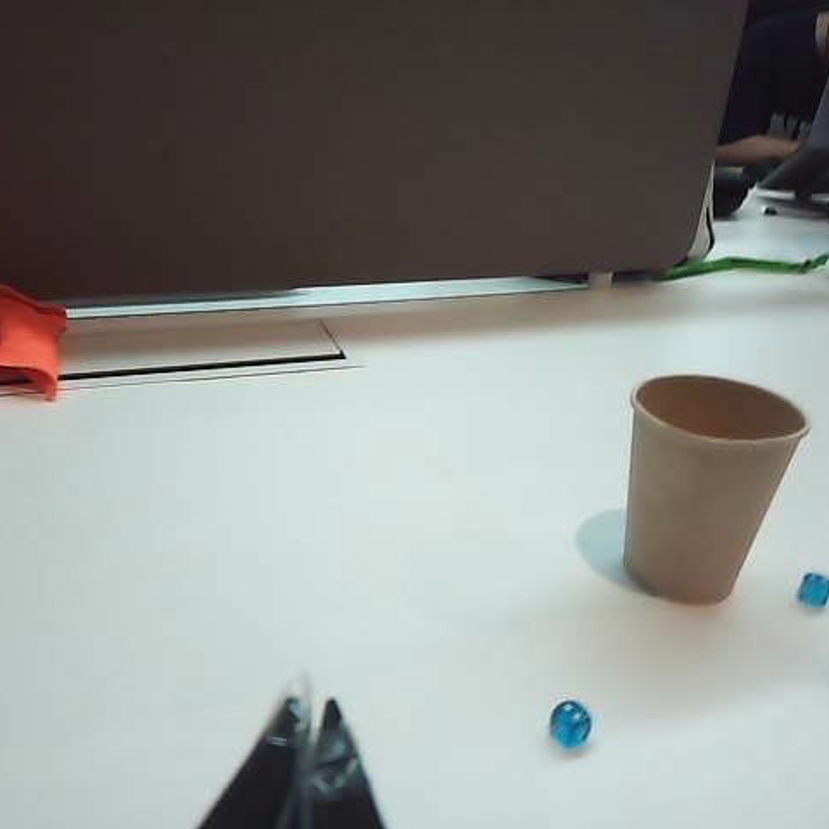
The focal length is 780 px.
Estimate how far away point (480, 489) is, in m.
0.457
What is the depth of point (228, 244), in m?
0.681
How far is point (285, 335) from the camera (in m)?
0.670
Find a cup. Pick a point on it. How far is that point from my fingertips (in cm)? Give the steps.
Where the fingertips would meet: at (307, 730), depth ≈ 9.5 cm
Cup: at (702, 491), depth ≈ 33.7 cm
Forward = object depth − fingertip depth = 33.7 − 9.5 = 24.2 cm
Right of the fingertips ≈ 14.5 cm
Down from the fingertips ≈ -0.6 cm
Total distance = √(forward² + right² + down²) = √(24.2² + 14.5² + (-0.6)²) = 28.2 cm
